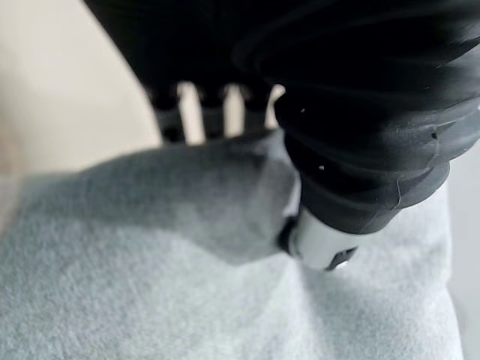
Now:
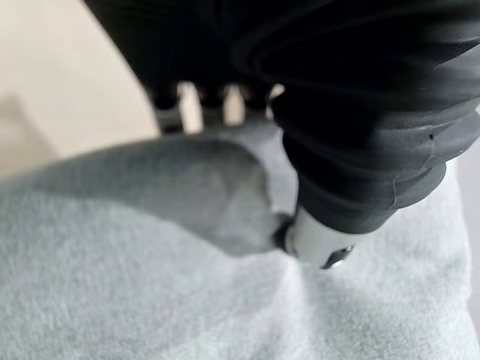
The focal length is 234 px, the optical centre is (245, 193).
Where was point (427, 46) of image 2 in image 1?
on the gripper
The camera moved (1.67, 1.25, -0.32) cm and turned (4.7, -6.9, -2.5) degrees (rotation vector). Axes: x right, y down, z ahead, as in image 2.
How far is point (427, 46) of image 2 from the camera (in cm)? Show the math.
In image 1: it moves with the camera, so can't triangulate
Depth: about 4.2 cm
